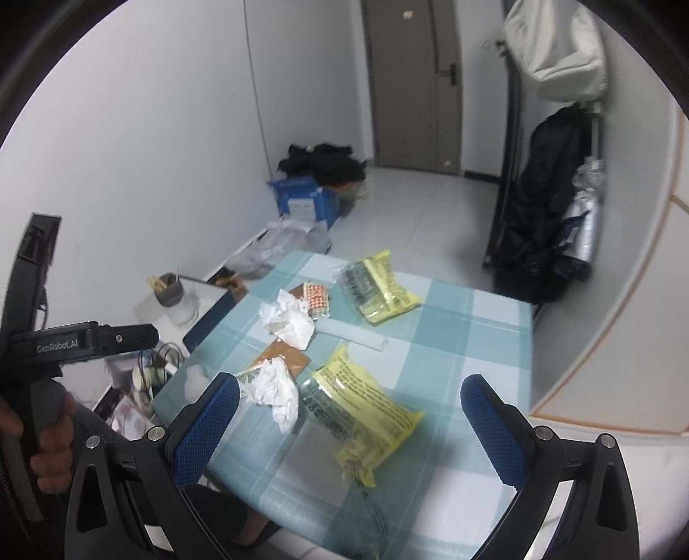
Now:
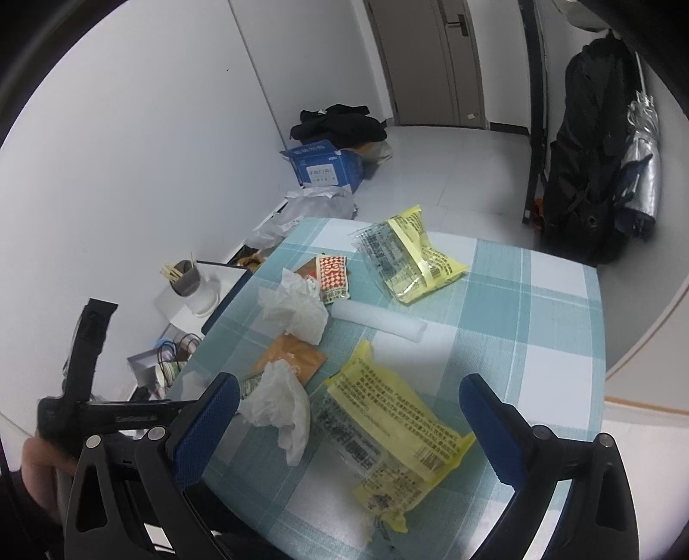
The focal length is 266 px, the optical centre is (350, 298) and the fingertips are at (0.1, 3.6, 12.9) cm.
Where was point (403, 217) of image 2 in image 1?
[375, 258]
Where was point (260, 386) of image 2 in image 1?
[259, 376]
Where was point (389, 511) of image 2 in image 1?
[360, 469]
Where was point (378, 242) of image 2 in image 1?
[354, 276]
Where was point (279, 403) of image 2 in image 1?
[276, 388]
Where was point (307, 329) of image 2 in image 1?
[297, 337]
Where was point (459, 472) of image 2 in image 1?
[413, 443]
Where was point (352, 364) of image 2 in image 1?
[333, 361]
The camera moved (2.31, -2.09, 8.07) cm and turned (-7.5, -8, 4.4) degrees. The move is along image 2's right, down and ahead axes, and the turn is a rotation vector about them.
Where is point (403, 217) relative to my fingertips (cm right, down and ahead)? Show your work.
Match in image 1: (375, 258)
Lens distortion: small
Corrected for the turn = (375, 258) rotated by (7.5, 8, -4.4) degrees = (410, 217)
Shift in x = 410 - 403 = 7 px, too small to triangulate
Estimated depth ~ 29.2 cm
Right of the camera ~ 6.1 cm
Down from the camera ~ -9.3 cm
Offset = (right, down, depth) - fingertips = (6.1, -9.3, 29.2) - (0.1, 3.6, 12.9) = (6.0, -12.9, 16.3) cm
If I closed now, would that point be between the fingertips? no
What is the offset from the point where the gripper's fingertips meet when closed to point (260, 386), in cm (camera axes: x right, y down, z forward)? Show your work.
Match in image 1: (259, 376)
Lens distortion: small
Corrected for the turn = (259, 376) rotated by (7.5, 8, -4.4) degrees = (305, 342)
Shift in x = 305 - 260 = 45 px
Pixels from centre = 305 - 350 = -45 px
Depth = (focal length * move right - pixels from centre * move ahead) / shift = (266 * 2.31 - (-45) * 8.07) / 45 = (614.46 - (-363.15)) / 45 = 977.61 / 45 = 21.7 cm
Right of the camera ~ -8.0 cm
Down from the camera ~ 7.8 cm
Offset = (right, down, depth) - fingertips = (-8.0, 7.8, 21.7) - (0.1, 3.6, 12.9) = (-8.1, 4.2, 8.8) cm
If I closed now, would that point be between the fingertips? no
